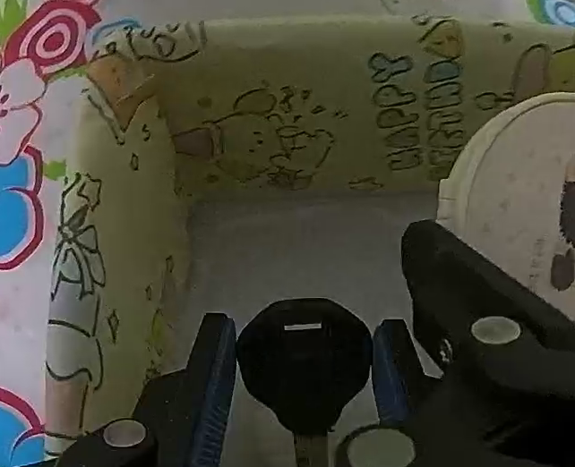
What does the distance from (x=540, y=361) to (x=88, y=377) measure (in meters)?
0.082

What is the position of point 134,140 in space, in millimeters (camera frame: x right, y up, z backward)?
(-39, 23, -136)

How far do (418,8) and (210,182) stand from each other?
5.97 inches

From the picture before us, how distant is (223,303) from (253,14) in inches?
5.71

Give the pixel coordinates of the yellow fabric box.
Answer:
(112, 225)

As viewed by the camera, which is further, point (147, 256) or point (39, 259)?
point (39, 259)

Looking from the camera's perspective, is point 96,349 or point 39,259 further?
point 39,259

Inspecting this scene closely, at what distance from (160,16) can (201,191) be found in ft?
0.376

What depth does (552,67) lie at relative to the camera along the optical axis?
14.0 centimetres

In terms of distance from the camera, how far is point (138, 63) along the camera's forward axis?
0.130m

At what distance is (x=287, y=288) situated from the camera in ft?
0.640

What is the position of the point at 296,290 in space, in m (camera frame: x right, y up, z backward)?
(0.003, -0.020, -0.195)

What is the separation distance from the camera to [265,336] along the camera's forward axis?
0.124 meters

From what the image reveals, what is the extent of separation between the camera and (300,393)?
0.398 feet

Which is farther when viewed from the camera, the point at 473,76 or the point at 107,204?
the point at 473,76

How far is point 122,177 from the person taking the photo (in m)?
0.130

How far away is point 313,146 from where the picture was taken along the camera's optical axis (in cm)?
16.8

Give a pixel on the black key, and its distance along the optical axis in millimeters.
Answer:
[304, 364], 120 millimeters

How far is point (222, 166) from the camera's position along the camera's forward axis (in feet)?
0.584
